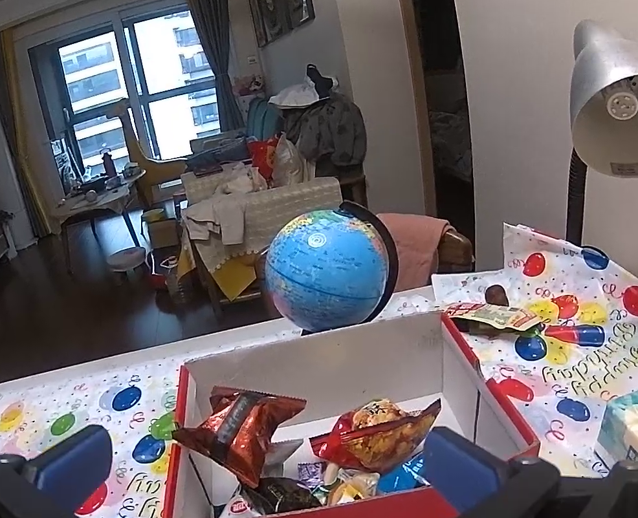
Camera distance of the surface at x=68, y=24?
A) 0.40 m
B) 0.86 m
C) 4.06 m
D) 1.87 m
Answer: C
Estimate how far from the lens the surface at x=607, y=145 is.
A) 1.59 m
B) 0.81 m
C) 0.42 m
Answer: C
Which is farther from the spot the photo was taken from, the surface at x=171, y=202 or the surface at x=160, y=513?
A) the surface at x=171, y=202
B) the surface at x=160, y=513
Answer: A
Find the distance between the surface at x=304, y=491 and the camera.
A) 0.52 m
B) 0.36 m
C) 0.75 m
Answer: B
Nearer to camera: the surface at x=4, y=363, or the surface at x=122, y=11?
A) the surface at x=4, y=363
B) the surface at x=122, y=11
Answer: A
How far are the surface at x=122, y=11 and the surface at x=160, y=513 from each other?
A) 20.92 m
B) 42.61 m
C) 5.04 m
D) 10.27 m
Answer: C
